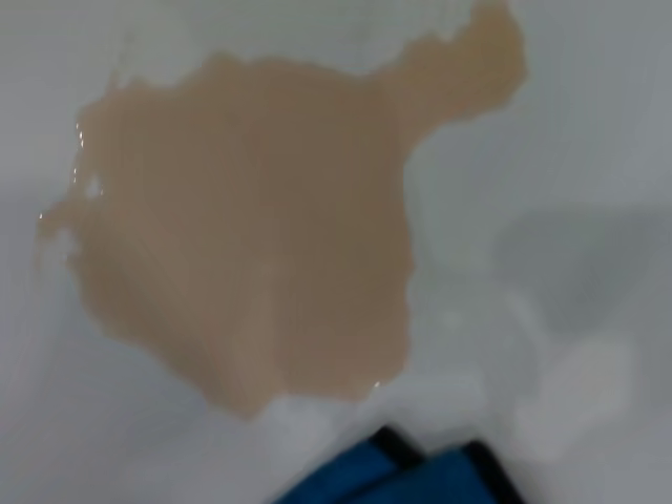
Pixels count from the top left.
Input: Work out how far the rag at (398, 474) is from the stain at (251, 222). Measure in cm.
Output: 10.8
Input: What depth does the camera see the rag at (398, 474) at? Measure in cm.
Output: 23.1
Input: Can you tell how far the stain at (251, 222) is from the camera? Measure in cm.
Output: 24.4
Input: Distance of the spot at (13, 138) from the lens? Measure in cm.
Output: 24.4
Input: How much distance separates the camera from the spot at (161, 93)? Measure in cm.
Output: 24.9
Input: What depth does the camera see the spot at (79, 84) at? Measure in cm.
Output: 24.8
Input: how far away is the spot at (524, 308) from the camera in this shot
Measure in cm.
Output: 24.5
